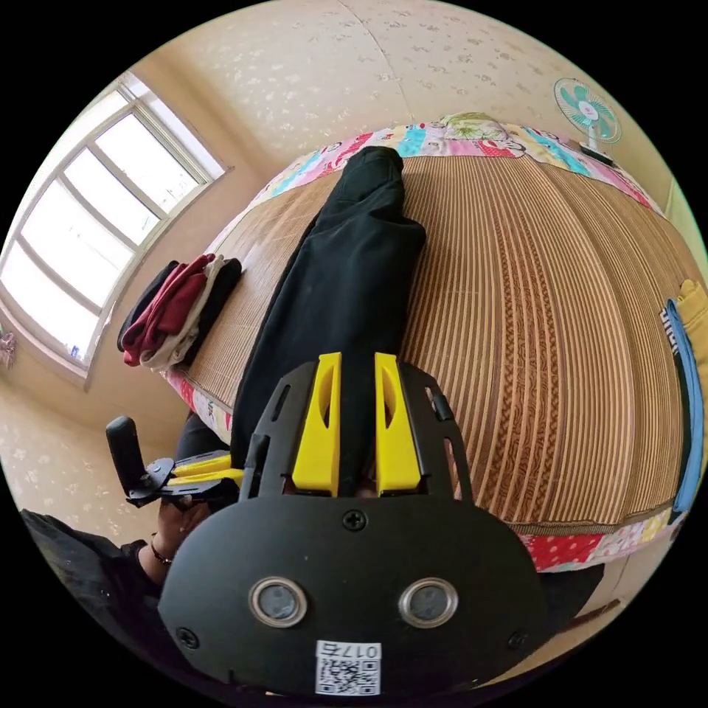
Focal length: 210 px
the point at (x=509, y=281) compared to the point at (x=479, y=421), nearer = The point at (x=479, y=421).
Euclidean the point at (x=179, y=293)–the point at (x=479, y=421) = 572mm.
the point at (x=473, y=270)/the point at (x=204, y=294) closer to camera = The point at (x=473, y=270).
